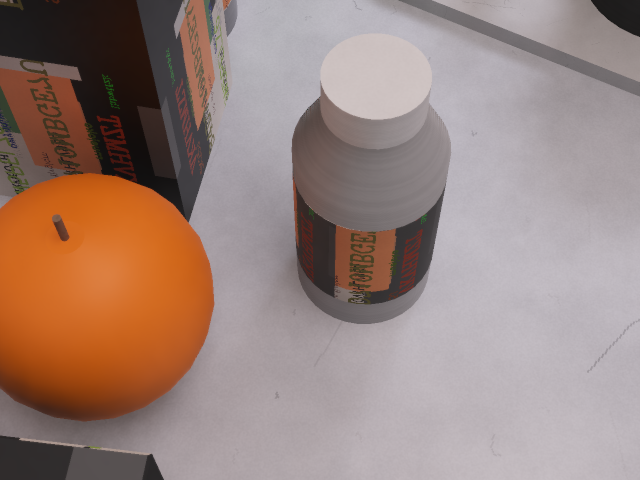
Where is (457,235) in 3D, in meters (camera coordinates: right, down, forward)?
(0.050, -0.002, 0.356)

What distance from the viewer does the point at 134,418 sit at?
0.32 m

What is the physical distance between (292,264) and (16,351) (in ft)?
0.36

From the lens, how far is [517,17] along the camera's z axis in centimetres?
40.2

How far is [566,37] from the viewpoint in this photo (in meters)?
0.40

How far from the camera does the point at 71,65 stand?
290mm

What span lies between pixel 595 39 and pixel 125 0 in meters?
0.21

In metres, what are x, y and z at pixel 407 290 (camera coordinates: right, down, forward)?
(0.029, 0.017, 0.326)

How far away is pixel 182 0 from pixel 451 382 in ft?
0.50

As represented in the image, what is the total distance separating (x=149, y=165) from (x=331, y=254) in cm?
7.2

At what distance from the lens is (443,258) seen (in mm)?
352

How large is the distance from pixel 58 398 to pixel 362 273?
99 millimetres

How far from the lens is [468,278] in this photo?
13.67 inches

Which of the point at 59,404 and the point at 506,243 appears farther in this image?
the point at 506,243

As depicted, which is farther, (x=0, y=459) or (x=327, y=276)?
(x=327, y=276)

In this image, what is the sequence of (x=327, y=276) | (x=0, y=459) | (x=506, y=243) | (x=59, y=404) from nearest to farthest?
1. (x=0, y=459)
2. (x=59, y=404)
3. (x=327, y=276)
4. (x=506, y=243)

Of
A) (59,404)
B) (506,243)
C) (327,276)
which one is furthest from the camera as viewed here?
(506,243)

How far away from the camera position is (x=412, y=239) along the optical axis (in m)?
0.30

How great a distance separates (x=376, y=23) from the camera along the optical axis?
410mm

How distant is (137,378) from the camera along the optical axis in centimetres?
28.0

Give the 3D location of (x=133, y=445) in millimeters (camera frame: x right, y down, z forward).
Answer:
(-60, 66, 316)

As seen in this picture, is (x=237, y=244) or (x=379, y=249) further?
(x=237, y=244)

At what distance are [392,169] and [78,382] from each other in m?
0.11
